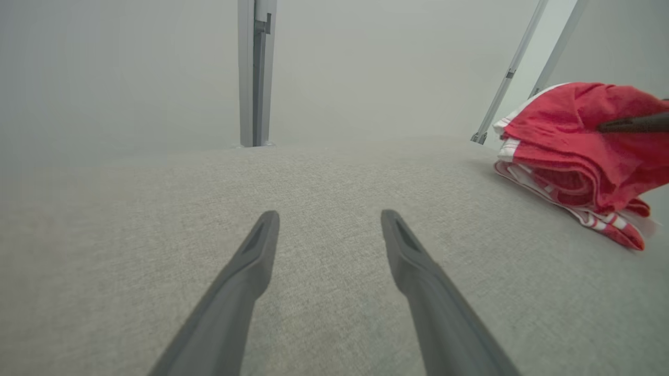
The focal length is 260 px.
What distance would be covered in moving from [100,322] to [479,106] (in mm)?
1192

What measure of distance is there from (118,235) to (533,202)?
37.8cm

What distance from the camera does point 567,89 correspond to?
0.268 meters

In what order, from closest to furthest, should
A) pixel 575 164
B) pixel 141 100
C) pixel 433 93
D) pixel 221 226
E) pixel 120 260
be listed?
pixel 120 260
pixel 221 226
pixel 575 164
pixel 141 100
pixel 433 93

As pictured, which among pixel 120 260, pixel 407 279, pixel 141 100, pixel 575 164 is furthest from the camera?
pixel 141 100

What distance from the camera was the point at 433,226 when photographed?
0.209m

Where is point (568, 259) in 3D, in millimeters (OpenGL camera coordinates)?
(195, -48, -206)

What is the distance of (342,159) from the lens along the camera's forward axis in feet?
0.988

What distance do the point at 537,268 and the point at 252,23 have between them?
578 millimetres

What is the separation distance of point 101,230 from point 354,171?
0.208 meters

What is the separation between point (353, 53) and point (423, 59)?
24.9cm

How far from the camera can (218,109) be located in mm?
515

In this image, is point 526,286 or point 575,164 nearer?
point 526,286

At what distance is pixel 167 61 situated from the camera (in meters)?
0.429

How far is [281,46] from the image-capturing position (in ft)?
1.742

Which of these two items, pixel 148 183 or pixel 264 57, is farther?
pixel 264 57

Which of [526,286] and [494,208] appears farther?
[494,208]

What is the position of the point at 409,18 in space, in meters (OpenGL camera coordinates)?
(0.193, 0.474, -0.647)

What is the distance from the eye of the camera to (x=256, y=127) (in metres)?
0.591

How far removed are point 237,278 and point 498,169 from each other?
36.7cm

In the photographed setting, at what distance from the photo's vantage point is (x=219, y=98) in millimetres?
508

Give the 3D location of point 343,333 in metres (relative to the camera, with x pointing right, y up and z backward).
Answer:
(0.004, -0.062, -0.120)

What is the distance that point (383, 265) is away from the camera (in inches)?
6.35
